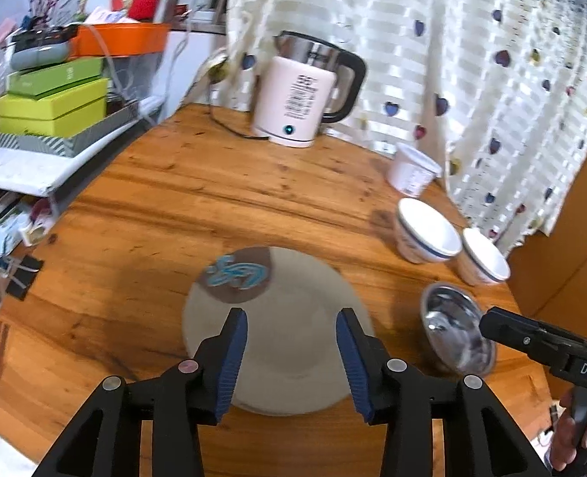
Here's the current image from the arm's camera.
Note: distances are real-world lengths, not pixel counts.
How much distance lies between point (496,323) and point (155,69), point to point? 0.84 metres.
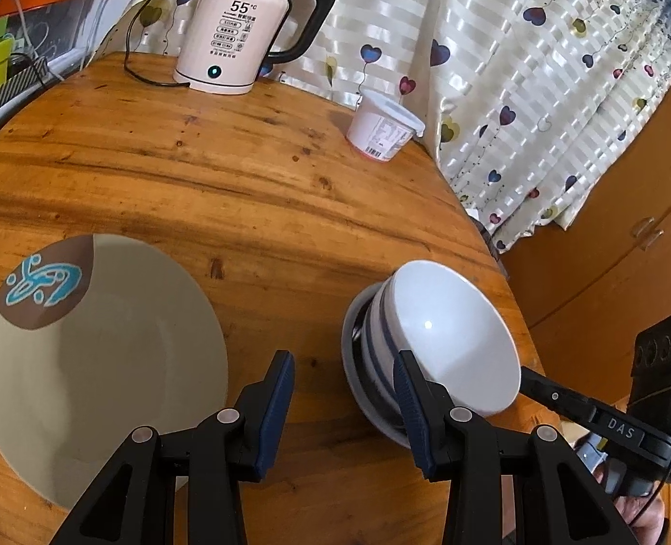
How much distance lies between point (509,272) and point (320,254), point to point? 1.03 metres.
